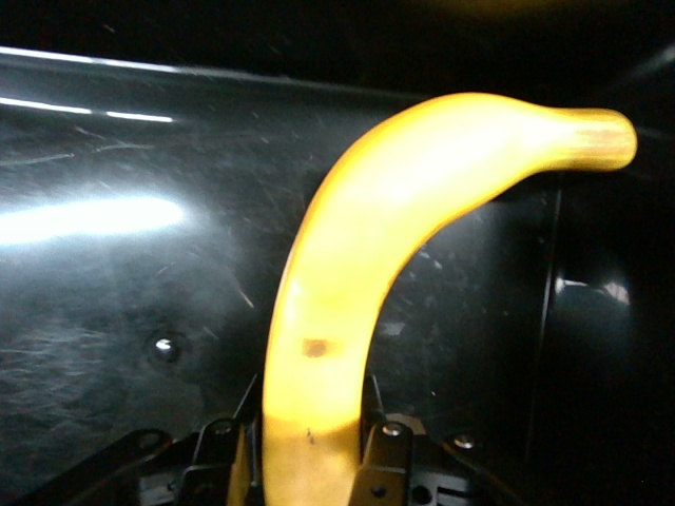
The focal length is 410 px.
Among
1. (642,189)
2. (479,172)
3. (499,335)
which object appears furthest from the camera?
(499,335)

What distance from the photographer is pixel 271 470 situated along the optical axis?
126 millimetres

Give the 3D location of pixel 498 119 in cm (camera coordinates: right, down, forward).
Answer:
(4.9, -4.3, 12.6)

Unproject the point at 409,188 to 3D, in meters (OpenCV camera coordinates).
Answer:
(0.020, -0.021, 0.122)

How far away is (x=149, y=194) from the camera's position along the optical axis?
0.526 feet

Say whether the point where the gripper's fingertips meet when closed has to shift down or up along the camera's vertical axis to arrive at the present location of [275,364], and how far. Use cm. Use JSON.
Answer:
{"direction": "up", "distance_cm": 3.0}

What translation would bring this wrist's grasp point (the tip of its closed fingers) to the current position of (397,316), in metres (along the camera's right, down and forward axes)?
(0.035, -0.036, 0.018)

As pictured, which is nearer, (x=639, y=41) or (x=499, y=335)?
(x=639, y=41)

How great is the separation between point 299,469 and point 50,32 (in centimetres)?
17.2

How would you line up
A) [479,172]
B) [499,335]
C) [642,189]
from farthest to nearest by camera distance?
1. [499,335]
2. [642,189]
3. [479,172]

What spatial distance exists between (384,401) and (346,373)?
63 mm

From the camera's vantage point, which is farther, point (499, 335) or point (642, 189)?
point (499, 335)

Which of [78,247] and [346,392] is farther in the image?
[78,247]

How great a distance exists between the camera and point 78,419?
16.3 centimetres

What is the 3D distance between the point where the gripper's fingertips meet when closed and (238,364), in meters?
0.037

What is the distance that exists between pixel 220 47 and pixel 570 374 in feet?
0.631

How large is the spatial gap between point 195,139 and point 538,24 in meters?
0.128

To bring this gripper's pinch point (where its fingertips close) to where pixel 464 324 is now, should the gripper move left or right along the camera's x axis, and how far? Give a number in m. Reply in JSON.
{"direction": "right", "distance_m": 0.066}

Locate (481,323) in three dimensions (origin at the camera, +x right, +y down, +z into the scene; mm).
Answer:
(64, 30, 186)

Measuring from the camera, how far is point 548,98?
17.4 cm

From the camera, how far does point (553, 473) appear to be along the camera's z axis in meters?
0.178

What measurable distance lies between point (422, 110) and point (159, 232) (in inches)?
4.30

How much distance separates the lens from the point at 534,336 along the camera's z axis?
0.188 metres

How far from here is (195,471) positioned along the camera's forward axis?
92 millimetres

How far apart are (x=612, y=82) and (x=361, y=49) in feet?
0.328

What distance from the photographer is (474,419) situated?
0.616ft

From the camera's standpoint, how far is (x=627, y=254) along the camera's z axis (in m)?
0.154
